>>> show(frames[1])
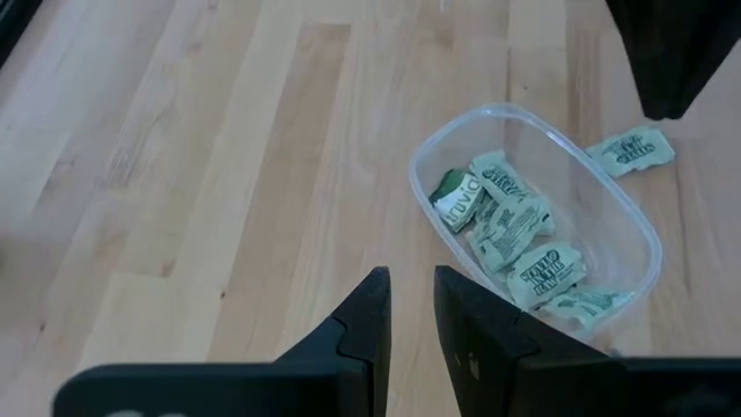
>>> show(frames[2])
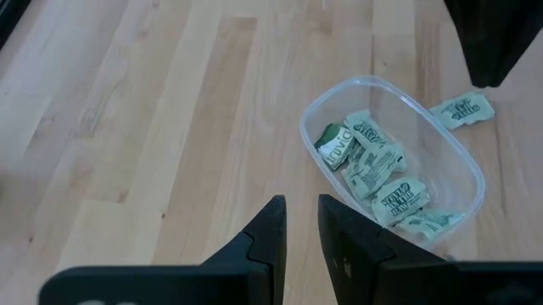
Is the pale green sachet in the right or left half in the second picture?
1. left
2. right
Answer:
2. right
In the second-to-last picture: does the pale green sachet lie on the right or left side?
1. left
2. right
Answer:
2. right
